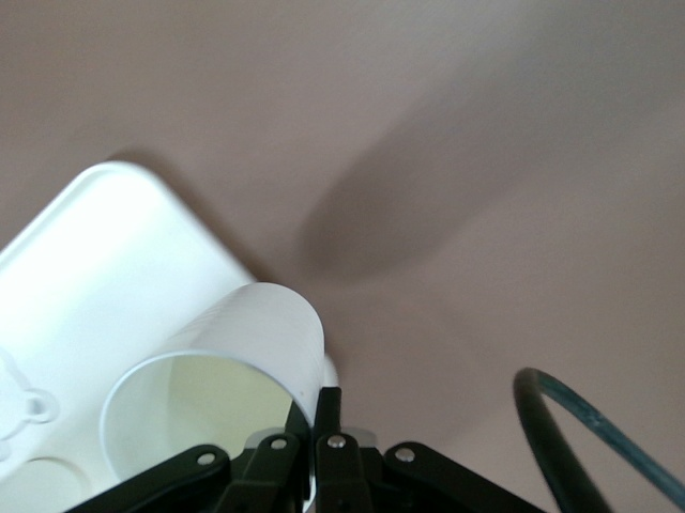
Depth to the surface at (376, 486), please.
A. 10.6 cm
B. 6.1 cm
A
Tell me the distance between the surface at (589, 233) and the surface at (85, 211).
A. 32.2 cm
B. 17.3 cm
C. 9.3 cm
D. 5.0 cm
A
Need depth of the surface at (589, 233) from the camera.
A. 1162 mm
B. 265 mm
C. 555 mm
B
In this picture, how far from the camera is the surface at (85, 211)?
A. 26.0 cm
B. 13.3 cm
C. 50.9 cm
A
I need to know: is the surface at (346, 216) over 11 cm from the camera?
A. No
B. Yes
B
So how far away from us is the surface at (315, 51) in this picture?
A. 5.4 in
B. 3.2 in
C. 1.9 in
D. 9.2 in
D
